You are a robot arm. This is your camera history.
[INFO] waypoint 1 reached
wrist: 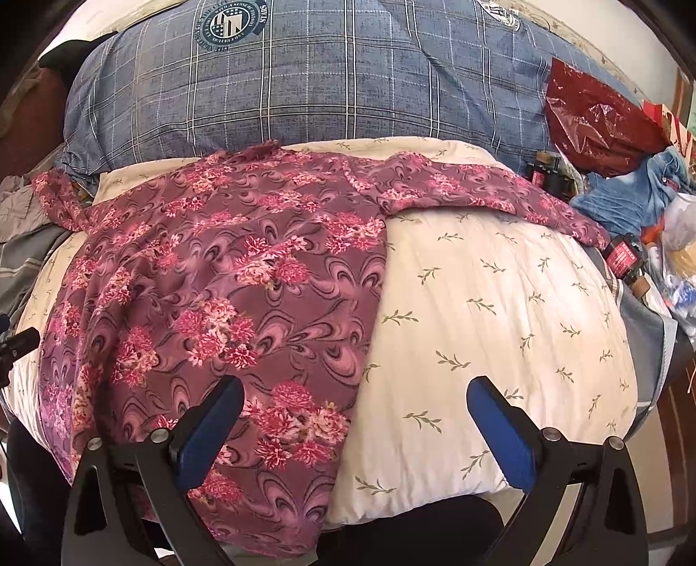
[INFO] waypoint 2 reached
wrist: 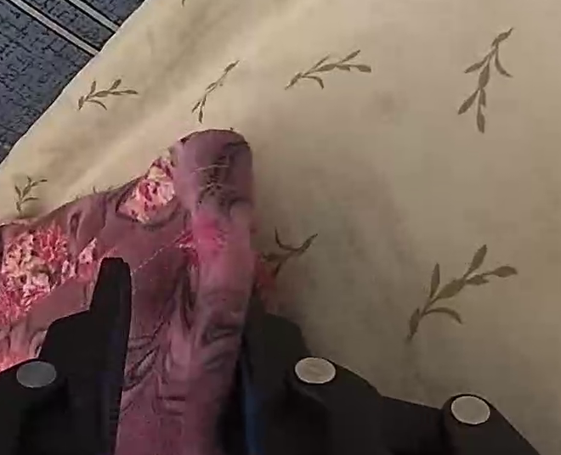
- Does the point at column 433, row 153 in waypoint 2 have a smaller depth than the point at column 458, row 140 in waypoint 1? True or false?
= True
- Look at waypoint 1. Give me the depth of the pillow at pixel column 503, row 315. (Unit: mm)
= 191
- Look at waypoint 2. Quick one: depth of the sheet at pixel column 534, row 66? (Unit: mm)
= 113
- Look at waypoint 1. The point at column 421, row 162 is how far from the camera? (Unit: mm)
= 360
